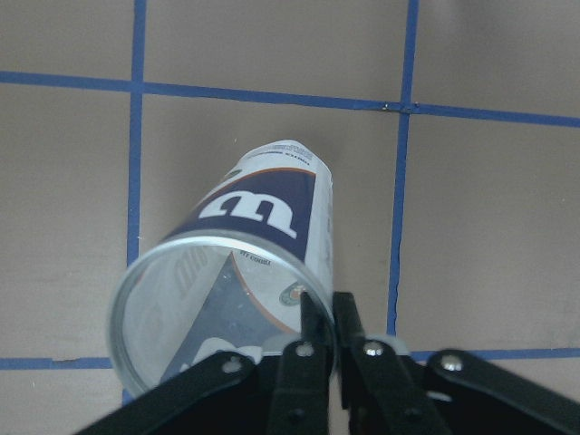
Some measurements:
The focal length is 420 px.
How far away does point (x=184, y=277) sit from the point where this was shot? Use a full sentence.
The camera sees point (x=184, y=277) at a depth of 8.0 inches.
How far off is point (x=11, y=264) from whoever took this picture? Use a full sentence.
In camera coordinates, point (x=11, y=264) has a depth of 13.8 inches.
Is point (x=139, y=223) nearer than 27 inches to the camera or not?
Yes
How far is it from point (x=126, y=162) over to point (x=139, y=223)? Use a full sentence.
A string stretched from point (x=126, y=162) to point (x=139, y=223) would measure 2.1 inches.
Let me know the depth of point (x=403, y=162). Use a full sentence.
In camera coordinates, point (x=403, y=162) has a depth of 15.8 inches.
